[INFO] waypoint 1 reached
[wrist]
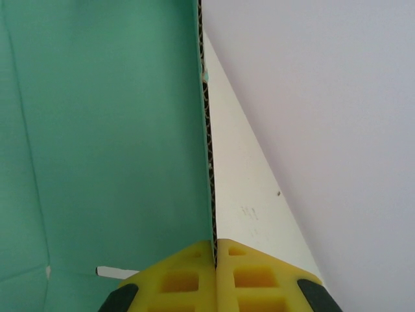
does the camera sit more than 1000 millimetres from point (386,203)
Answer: no
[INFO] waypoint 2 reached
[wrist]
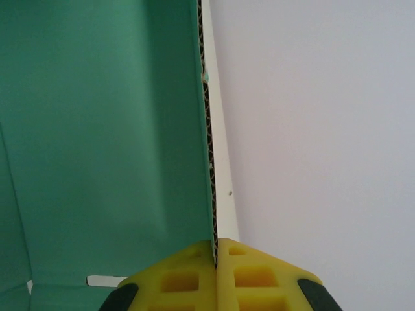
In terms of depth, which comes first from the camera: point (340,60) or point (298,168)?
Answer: Checking point (340,60) against point (298,168), the one with less depth is point (340,60).
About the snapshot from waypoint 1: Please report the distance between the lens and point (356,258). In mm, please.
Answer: Point (356,258) has a depth from the camera of 467 millimetres.
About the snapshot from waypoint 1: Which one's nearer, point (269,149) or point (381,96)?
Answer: Weighing point (269,149) against point (381,96) for camera distance, the nearer is point (381,96).
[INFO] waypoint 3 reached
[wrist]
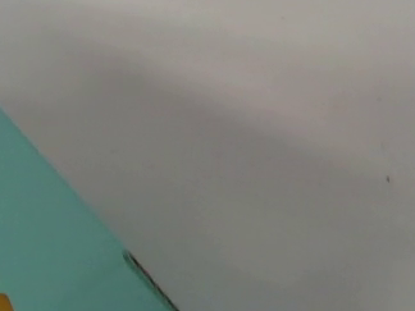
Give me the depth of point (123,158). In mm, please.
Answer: The camera is separated from point (123,158) by 318 millimetres.
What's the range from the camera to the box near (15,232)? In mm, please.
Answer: The box near (15,232) appears at a camera distance of 176 millimetres.
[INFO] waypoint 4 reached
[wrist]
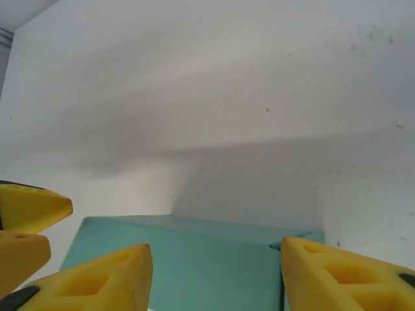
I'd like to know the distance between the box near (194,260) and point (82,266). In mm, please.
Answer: The vector from the box near (194,260) to point (82,266) has a length of 76 millimetres.
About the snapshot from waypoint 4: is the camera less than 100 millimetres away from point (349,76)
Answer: no
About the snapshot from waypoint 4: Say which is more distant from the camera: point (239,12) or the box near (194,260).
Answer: Between the box near (194,260) and point (239,12), the one that lies farther from the camera is point (239,12).
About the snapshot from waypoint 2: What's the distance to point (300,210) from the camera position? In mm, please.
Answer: The camera is separated from point (300,210) by 447 millimetres.
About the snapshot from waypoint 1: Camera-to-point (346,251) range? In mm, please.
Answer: Point (346,251) sits 472 millimetres from the camera.
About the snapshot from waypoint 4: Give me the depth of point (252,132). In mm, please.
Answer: The range from the camera to point (252,132) is 240 millimetres.
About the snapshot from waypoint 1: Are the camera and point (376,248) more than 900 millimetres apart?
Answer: no
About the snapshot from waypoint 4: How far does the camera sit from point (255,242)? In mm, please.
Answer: Relative to the camera, point (255,242) sits at a depth of 126 millimetres.
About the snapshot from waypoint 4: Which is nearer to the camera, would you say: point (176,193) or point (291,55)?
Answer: Point (176,193) and point (291,55) differ in depth, and the closer of them is point (291,55).
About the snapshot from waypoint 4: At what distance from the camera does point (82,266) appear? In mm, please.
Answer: Point (82,266) is at a depth of 75 millimetres.
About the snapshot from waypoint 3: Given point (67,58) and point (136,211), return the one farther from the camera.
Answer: Measured from the camera, the farther of point (67,58) and point (136,211) is point (67,58).
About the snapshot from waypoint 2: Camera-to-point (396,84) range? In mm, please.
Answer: The image puts point (396,84) at a depth of 349 millimetres.
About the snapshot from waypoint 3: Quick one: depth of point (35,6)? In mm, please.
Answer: Measured from the camera, point (35,6) is 390 millimetres away.
